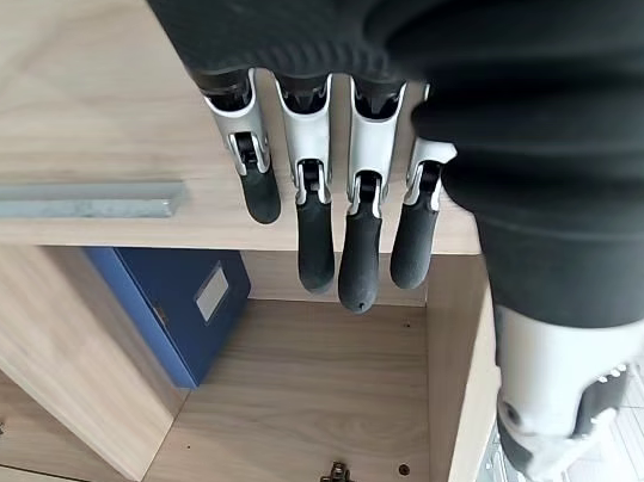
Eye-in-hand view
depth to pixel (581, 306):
6.0 centimeters
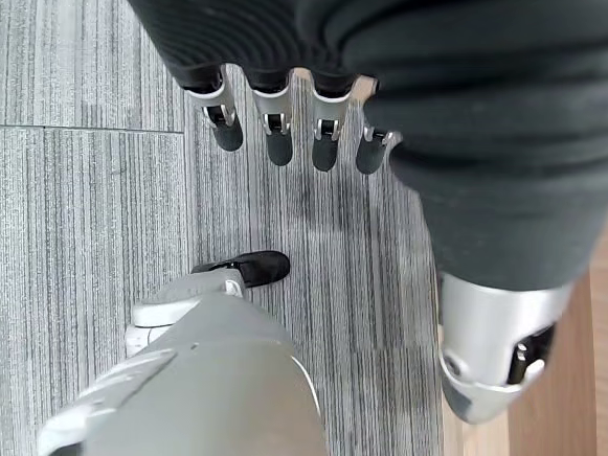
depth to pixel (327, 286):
64.7 centimeters
